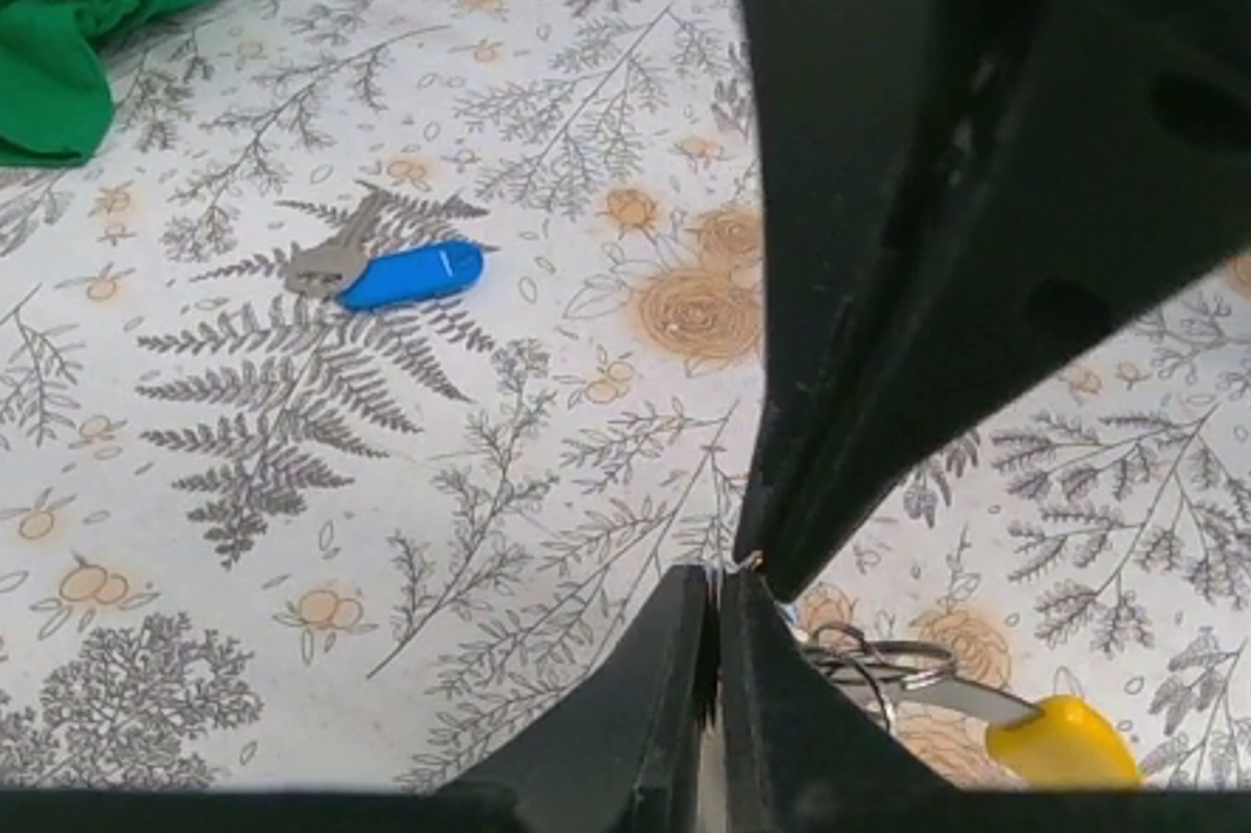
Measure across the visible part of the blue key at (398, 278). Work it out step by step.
True size ≈ 4.3 cm
Endpoints: (350, 289), (482, 260)
Size in the image = √((482 − 350)² + (289 − 260)²) = 135 px
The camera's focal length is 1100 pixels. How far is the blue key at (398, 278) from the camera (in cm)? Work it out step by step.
Depth = focal length × true size / size in the image = 1100 × 4.3 / 135 = 35.0 cm
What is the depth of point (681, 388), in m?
0.345
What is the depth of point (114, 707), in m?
0.261
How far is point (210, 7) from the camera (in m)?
0.436
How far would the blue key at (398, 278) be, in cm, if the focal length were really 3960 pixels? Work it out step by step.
Depth = focal length × true size / size in the image = 3960 × 4.3 / 135 = 126.1 cm
